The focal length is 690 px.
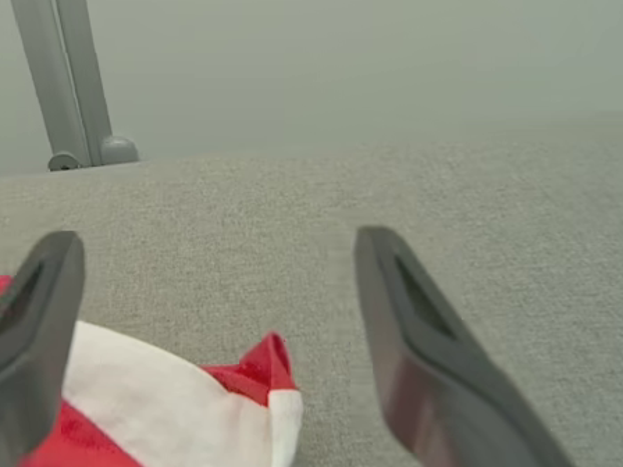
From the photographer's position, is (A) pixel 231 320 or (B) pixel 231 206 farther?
(B) pixel 231 206

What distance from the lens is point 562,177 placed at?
401 millimetres

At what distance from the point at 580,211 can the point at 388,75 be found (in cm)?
41.0

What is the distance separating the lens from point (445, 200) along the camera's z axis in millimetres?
379

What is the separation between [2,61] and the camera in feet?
2.145

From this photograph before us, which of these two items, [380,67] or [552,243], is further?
[380,67]

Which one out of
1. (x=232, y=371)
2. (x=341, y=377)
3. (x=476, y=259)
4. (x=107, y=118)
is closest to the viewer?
(x=232, y=371)

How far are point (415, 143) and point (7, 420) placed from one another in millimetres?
386

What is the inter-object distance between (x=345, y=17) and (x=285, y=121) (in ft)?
0.420

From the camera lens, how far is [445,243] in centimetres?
34.3

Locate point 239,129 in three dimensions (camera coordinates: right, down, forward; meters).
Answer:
(-0.079, -0.115, 0.755)

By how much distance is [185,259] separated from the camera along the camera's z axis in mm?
333

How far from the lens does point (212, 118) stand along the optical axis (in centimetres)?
74.3

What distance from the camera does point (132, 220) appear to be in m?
0.366

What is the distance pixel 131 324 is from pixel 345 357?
0.091 metres

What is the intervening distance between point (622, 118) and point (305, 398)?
331 mm

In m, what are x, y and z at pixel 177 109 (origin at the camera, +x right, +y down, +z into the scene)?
(-0.145, -0.135, 0.731)

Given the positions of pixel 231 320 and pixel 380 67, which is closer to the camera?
pixel 231 320

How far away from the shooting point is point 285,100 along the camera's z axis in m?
0.744

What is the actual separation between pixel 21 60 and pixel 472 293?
0.541m

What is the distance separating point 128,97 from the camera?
0.715 metres

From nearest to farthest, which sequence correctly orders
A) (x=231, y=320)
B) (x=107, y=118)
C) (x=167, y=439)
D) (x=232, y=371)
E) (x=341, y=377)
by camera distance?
(x=167, y=439)
(x=232, y=371)
(x=341, y=377)
(x=231, y=320)
(x=107, y=118)

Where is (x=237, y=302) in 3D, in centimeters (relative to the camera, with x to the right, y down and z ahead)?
(-3.3, 3.1, 30.5)
